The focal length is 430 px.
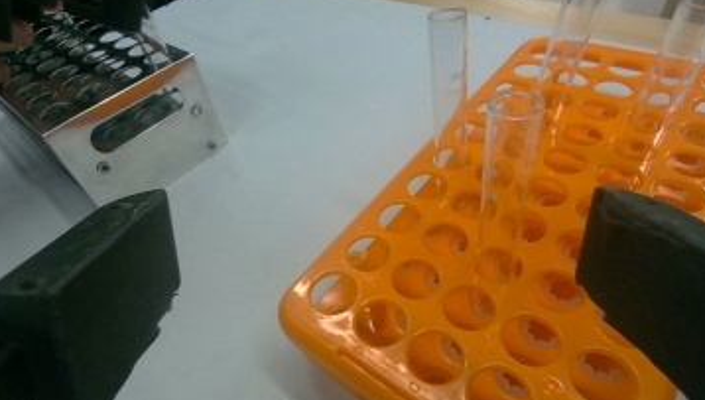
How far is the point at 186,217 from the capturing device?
0.905ft

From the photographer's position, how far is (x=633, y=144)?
199 mm

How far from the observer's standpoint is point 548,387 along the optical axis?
0.426 feet

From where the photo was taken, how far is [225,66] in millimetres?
419

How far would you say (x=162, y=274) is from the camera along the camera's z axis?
8.0 centimetres

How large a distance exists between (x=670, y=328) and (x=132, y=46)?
12.99 inches

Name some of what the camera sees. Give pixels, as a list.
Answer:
- glass tubes (449,66)

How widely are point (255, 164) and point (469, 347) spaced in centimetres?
21.0

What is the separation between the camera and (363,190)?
0.272 meters

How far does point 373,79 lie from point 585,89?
175 mm

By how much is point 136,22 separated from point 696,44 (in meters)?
0.274

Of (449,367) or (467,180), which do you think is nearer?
(449,367)

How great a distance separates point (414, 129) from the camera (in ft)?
1.008

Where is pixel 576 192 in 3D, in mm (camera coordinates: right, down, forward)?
(94, -3, 182)

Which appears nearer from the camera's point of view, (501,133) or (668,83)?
(501,133)

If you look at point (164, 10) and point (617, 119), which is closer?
point (617, 119)

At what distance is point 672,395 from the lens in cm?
12.5

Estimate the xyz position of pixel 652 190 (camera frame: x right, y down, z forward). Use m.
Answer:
(0.125, -0.004, 0.179)
